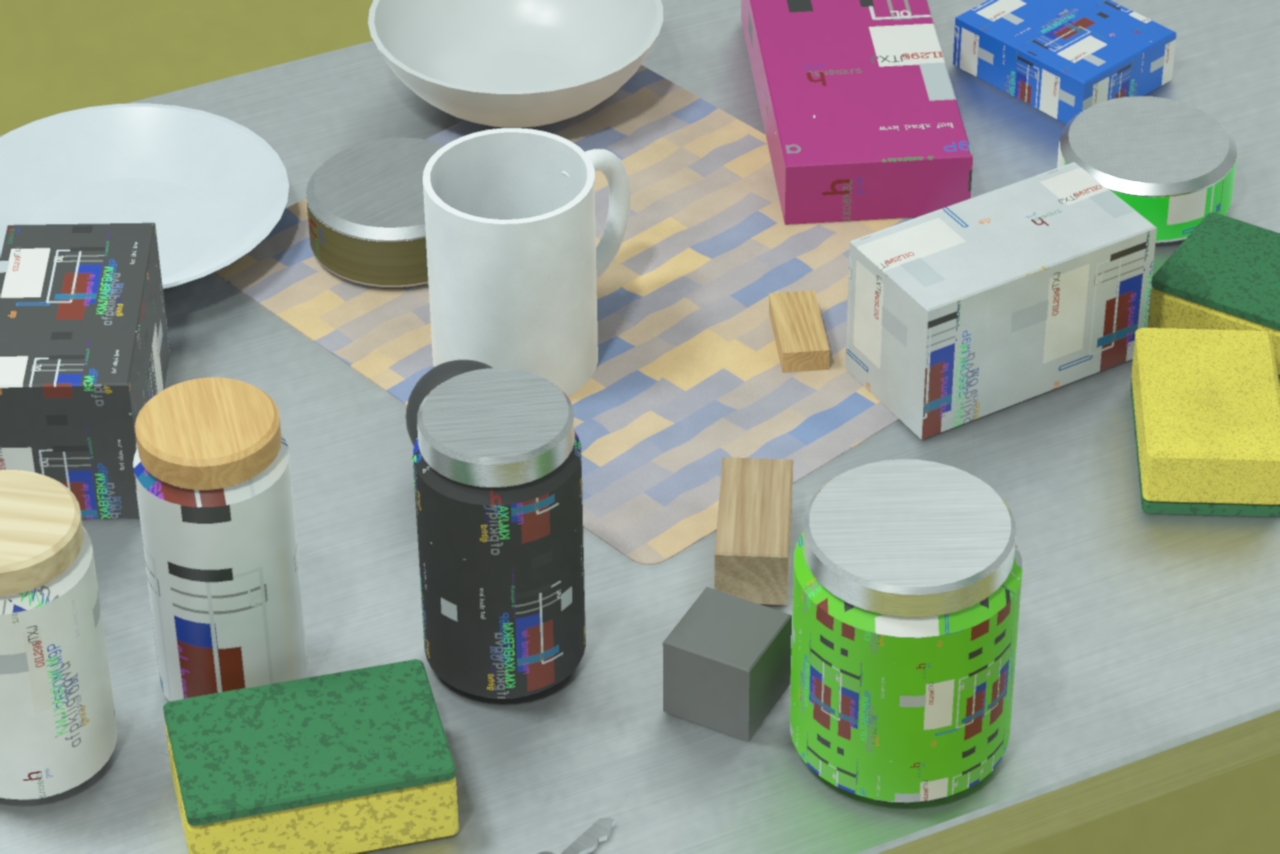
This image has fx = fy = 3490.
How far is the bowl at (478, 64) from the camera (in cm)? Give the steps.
Physical span: about 12.4 cm
Edges: (388, 64), (640, 64)
Apparent span = 640 - 388 = 252 px
Distance = focal length * physical span / apparent span = 3490 * 12.4 / 252 = 171.7 cm
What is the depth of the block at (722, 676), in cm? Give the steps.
Physical span: about 5.3 cm
Edges: (706, 725), (747, 600)
Apparent span = sqrt((747 - 706)^2 + (725 - 600)^2) = 132 px
Distance = focal length * physical span / apparent span = 3490 * 5.3 / 132 = 140.1 cm
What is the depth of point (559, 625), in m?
1.402
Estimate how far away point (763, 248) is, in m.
1.672
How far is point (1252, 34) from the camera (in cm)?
182.4
